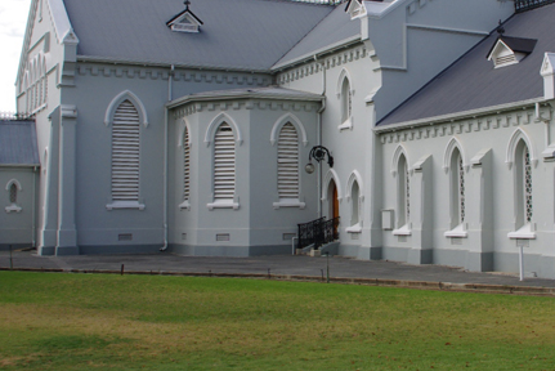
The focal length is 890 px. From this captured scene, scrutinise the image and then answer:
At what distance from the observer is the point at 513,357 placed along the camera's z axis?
10.7 metres

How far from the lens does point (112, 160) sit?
114ft

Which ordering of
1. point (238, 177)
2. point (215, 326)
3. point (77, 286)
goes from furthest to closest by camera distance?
point (238, 177) > point (77, 286) > point (215, 326)

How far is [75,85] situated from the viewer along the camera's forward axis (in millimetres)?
34077

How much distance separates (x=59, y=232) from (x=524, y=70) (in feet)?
58.3

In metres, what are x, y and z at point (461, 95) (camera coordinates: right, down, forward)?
(5.60, -2.71, 26.56)

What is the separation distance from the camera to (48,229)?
3362 cm

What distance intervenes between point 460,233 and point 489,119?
3521 mm

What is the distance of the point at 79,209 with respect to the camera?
1342 inches

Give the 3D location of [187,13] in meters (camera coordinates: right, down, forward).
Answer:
(-3.77, -7.21, 37.41)

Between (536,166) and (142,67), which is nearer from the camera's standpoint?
(536,166)

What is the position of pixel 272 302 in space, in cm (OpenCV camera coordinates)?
(-8, 216, 1689)

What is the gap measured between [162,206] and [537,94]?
56.7ft

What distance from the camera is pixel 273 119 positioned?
108 feet

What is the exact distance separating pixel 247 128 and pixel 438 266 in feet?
31.3

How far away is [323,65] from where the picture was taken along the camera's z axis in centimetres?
3357

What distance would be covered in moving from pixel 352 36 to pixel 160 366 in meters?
21.9

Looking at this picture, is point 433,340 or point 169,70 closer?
point 433,340

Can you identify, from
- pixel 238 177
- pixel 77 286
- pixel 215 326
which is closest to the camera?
pixel 215 326

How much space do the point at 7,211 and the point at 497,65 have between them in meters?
20.8

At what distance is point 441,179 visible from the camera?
87.0 feet

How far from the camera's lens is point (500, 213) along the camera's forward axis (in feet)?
78.8
